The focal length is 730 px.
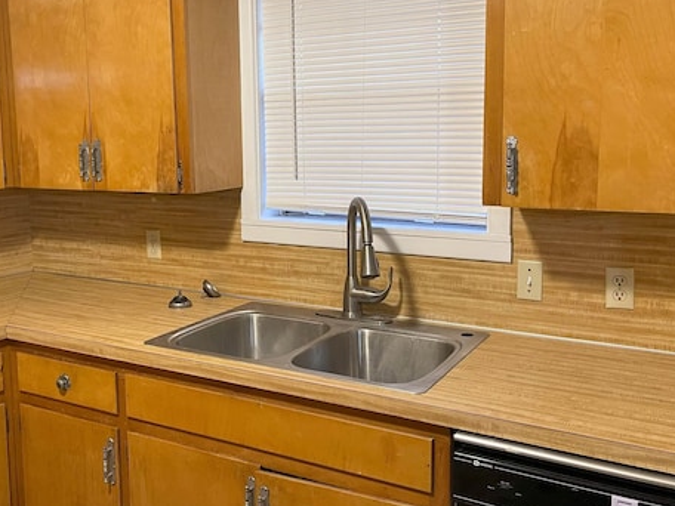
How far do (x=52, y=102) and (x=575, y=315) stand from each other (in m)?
1.77

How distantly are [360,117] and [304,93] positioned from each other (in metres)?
0.22

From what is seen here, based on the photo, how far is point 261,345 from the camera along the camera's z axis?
2.29 m

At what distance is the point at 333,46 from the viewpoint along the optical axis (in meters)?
2.27

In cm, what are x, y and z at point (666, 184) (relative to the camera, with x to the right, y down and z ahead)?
(69, -15, 157)

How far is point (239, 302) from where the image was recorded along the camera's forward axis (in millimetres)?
2430

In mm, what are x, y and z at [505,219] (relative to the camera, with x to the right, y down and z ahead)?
(465, -94, 2050)

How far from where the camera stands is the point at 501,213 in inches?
80.8

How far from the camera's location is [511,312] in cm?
208

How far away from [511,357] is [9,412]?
1.51 metres

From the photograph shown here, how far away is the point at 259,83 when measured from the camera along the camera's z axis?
240 cm

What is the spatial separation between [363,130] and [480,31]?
0.46 m

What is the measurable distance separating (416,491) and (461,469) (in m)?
0.13

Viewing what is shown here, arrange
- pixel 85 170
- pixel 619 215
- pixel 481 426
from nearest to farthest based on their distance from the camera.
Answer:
pixel 481 426 < pixel 619 215 < pixel 85 170

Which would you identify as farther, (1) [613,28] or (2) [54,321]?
(2) [54,321]

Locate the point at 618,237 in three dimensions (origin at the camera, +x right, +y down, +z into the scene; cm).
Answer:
(72, -4, 191)

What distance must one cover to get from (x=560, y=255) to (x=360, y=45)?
87 cm

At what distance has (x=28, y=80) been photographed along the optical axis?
240 centimetres

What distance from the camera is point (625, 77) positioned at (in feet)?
5.16

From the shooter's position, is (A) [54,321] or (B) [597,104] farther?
(A) [54,321]

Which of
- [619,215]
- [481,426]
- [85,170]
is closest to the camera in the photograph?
[481,426]

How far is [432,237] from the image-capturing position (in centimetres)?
216

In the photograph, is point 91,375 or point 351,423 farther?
point 91,375
